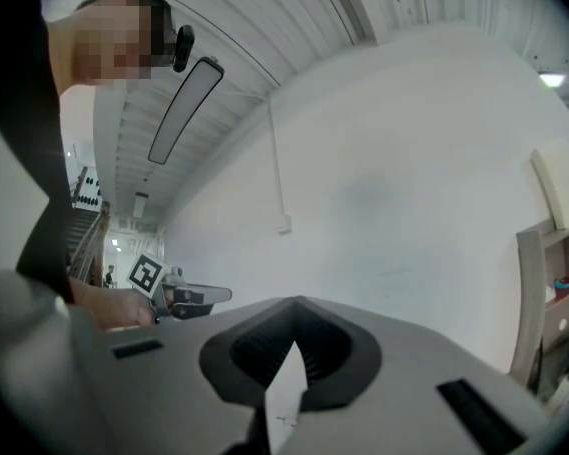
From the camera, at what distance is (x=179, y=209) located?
7.079 feet

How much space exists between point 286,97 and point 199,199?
1411mm

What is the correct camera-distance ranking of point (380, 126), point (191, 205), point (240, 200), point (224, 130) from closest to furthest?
point (380, 126) → point (240, 200) → point (224, 130) → point (191, 205)

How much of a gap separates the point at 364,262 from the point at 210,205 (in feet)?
4.681

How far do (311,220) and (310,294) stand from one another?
0.364m

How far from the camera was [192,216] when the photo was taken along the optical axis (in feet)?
5.633

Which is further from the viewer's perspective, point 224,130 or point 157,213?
point 157,213

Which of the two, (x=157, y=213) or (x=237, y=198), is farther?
(x=157, y=213)

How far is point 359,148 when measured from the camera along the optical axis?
62.1cm

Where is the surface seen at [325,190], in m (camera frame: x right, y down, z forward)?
(0.201, -0.182, 0.711)

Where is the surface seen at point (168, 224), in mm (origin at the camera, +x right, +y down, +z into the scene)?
(-2261, -42, 2548)

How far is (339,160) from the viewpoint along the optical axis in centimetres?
68.0

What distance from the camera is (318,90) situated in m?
0.805

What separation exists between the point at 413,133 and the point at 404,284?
0.649 meters

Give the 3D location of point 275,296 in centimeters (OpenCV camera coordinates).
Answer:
(-5.3, 39.1, 81.4)

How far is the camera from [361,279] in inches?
22.26

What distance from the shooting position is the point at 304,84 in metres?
0.893

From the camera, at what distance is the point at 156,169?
181.6 cm

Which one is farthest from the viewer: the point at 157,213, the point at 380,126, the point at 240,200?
the point at 157,213

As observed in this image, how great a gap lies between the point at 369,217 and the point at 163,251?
353.2 centimetres

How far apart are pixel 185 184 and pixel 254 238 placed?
6.549 feet

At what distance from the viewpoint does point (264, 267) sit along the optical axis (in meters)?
0.890

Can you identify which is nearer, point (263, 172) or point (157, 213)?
point (263, 172)
